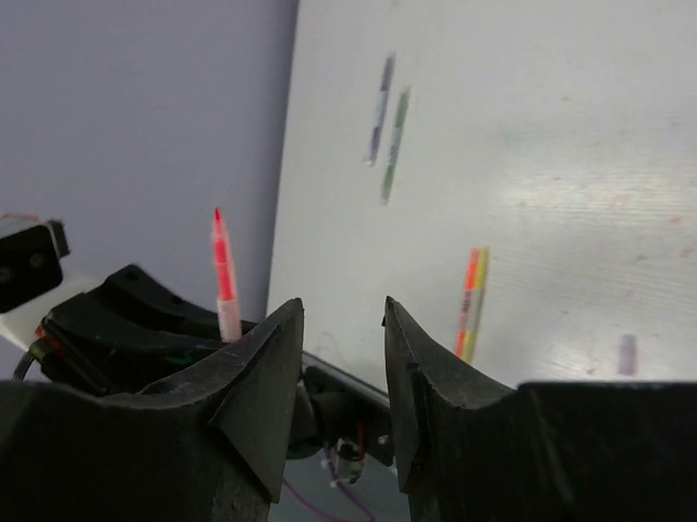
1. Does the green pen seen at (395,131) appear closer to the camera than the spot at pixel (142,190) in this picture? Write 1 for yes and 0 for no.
1
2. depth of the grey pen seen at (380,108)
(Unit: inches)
23.1in
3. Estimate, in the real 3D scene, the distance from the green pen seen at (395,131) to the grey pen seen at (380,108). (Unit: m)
0.048m
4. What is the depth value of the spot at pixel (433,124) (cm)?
51.8cm
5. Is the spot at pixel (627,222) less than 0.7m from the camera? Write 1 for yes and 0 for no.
1
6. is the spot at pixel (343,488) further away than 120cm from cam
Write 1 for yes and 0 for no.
0
